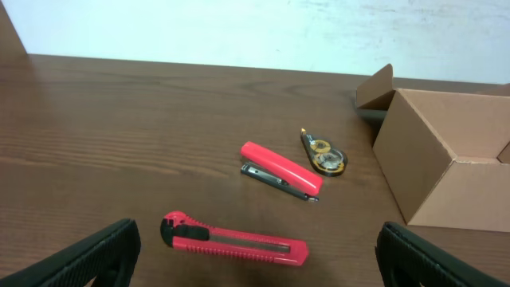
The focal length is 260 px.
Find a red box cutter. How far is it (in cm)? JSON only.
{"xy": [188, 235], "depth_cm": 24.7}
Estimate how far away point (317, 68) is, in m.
0.593
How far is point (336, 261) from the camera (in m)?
0.247
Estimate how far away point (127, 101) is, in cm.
45.4
